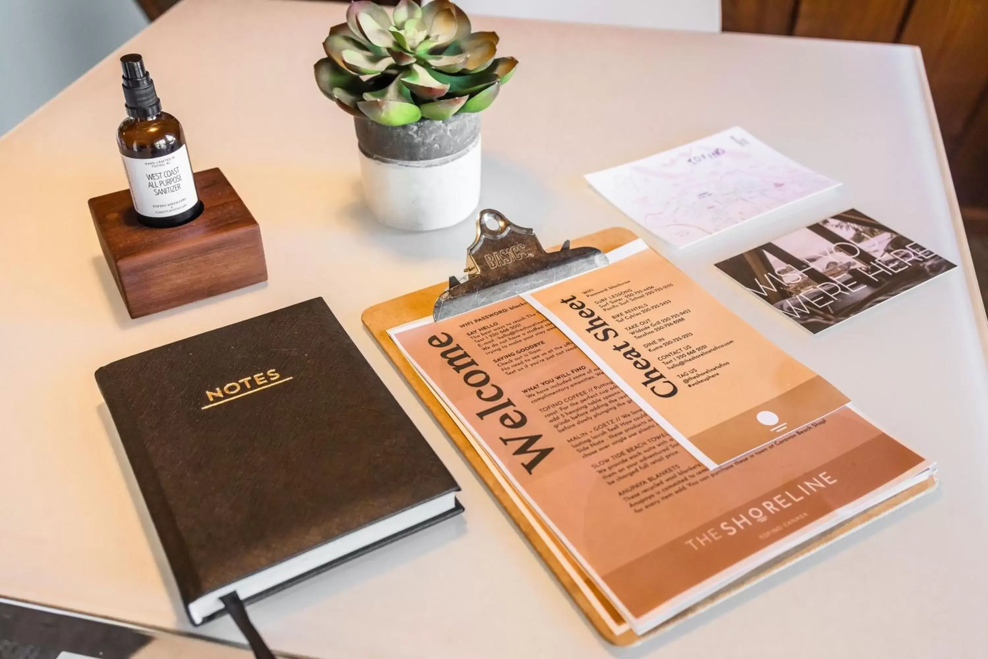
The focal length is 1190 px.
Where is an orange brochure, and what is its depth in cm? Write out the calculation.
Location: (638, 465)
Endpoints: (393, 339), (820, 532)
Size in the image = √((820 - 393)² + (532 - 339)²) = 469 px
Real size ≈ 28.6 cm
Depth = focal length × real size / size in the image = 1190 × 28.6 / 469 = 72.6 cm
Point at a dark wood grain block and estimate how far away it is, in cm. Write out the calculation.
Location: (180, 248)
Endpoints: (103, 254), (259, 242)
Size in the image = √((259 - 103)² + (254 - 242)²) = 156 px
Real size ≈ 11.1 cm
Depth = focal length × real size / size in the image = 1190 × 11.1 / 156 = 84.7 cm
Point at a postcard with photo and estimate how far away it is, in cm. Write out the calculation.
Location: (834, 270)
Endpoints: (723, 272), (952, 264)
Size in the image = √((952 - 723)² + (272 - 264)²) = 229 px
Real size ≈ 17.3 cm
Depth = focal length × real size / size in the image = 1190 × 17.3 / 229 = 89.9 cm
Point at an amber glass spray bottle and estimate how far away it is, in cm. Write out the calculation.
Location: (154, 153)
Endpoints: (128, 54), (174, 224)
Size in the image = √((174 - 128)² + (224 - 54)²) = 176 px
Real size ≈ 11.9 cm
Depth = focal length × real size / size in the image = 1190 × 11.9 / 176 = 80.5 cm
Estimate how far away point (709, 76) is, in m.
1.179
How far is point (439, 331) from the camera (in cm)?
82.3
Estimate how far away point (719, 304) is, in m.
0.854
